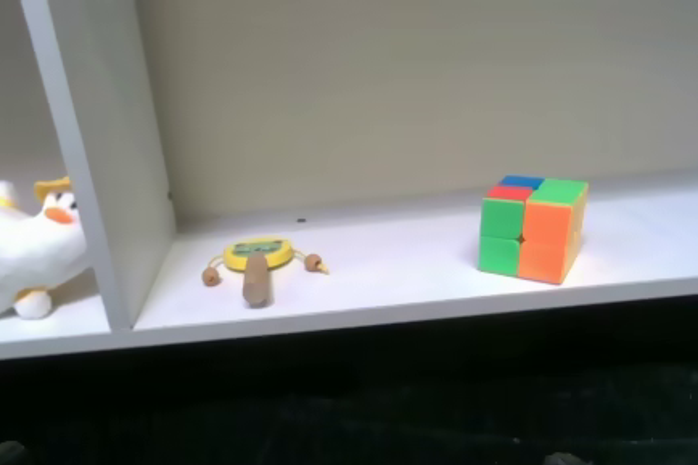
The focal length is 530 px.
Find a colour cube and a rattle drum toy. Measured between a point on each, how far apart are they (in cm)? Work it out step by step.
Colour cube: pixel (533, 209), depth ~ 30.4 cm
Rattle drum toy: pixel (253, 256), depth ~ 36.9 cm
Gap in the image plane ~ 16.7 cm
Depth gap = 36.9 - 30.4 = 6.5 cm
Distance = sqrt(gap in the image plane**2 + depth gap**2) = sqrt(16.7**2 + 6.5**2) = 17.9 cm
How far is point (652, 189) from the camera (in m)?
0.433
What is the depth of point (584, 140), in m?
0.447
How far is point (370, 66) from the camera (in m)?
0.416
